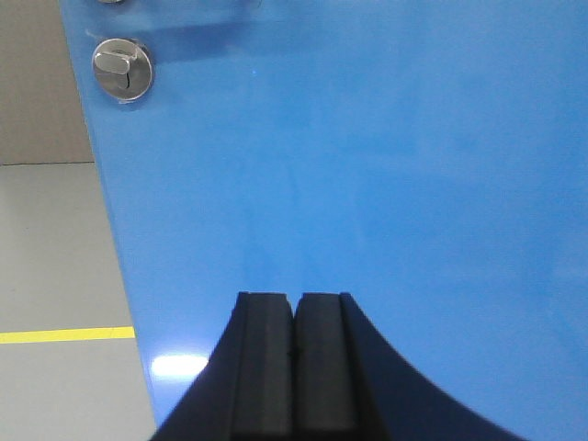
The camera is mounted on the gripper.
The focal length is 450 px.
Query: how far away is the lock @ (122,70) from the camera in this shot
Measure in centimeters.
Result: Relative to the camera, the lock @ (122,70) sits at a depth of 38.8cm.
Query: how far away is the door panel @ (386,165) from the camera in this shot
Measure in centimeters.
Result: Relative to the camera, the door panel @ (386,165) sits at a depth of 43.6cm.
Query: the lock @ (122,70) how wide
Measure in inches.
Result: To grasp the lock @ (122,70), the gripper must open about 1.9in.
